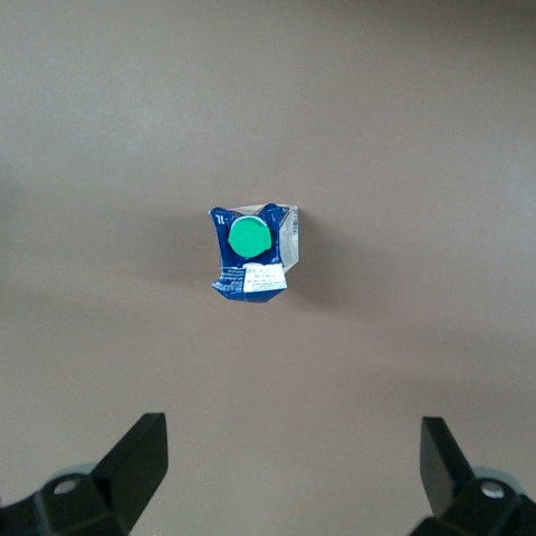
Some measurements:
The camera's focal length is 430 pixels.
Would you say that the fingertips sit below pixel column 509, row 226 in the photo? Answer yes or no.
yes

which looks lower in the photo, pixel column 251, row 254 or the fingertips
the fingertips

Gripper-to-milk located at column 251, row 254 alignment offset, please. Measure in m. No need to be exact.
left: 0.05, then up: 0.05

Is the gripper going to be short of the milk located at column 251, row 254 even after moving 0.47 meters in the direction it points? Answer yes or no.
no

